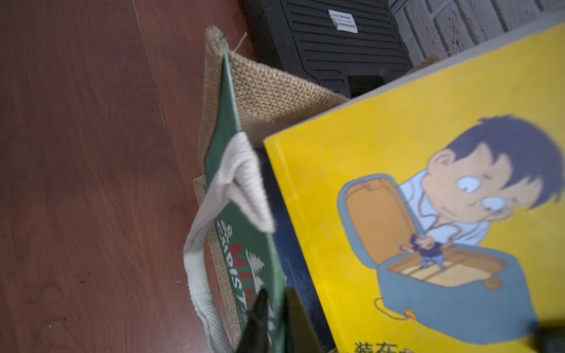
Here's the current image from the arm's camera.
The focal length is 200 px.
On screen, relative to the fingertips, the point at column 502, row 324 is lower.
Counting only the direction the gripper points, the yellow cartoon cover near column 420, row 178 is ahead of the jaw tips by 2.4 cm.
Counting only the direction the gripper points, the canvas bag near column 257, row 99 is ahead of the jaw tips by 4.4 cm.
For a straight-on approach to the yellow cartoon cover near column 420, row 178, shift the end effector 6.9 cm to the right and 4.5 cm up.
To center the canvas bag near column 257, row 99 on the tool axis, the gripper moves 1.1 cm to the left and 7.7 cm up.
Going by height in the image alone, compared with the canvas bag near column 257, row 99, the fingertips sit lower.
